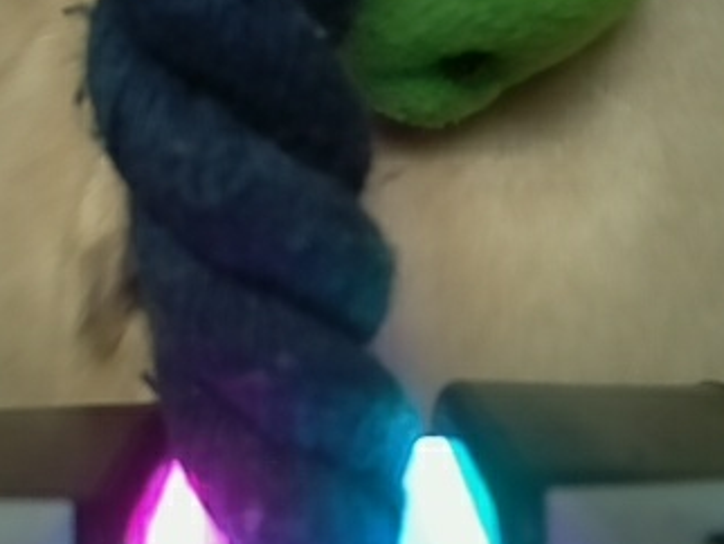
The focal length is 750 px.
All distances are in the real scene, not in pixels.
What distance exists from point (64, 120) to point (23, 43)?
1.1cm

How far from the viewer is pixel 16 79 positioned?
0.081 meters

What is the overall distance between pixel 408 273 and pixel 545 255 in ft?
0.050

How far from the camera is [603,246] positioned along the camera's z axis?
0.084 metres

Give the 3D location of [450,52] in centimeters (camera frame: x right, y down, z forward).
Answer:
(0.8, -2.0, 6.8)

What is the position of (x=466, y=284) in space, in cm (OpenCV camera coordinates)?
(1.1, 0.1, 8.4)

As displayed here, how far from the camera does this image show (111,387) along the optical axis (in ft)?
0.263

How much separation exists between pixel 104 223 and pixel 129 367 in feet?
0.053

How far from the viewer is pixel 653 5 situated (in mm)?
85

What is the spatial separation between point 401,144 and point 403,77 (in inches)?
0.55

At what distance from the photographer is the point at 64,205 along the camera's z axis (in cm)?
8.0

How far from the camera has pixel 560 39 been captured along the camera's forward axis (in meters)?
0.068

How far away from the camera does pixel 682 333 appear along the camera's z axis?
8.4 centimetres

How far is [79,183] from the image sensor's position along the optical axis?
8.0cm

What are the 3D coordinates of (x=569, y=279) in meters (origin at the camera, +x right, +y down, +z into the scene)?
(0.023, 0.001, 0.084)

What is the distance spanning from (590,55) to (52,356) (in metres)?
0.069

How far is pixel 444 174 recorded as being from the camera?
0.084 meters

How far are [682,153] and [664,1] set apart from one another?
18mm
